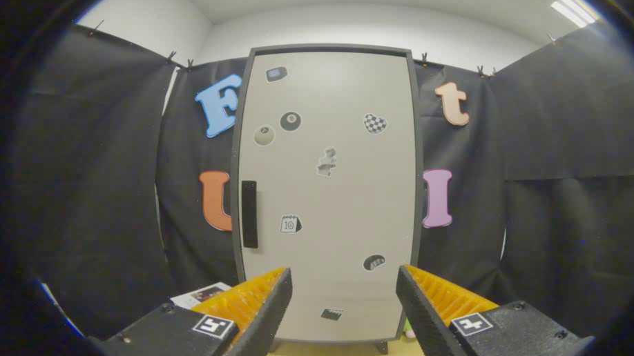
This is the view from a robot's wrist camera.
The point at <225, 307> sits 3.5 inches from the camera.
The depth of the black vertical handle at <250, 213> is 16.3 inches.
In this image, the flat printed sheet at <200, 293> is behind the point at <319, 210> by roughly 8.7 inches.
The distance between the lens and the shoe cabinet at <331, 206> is 16.5 inches.
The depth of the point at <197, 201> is 39.8 inches.
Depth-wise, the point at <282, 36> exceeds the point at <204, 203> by 9.9 inches.
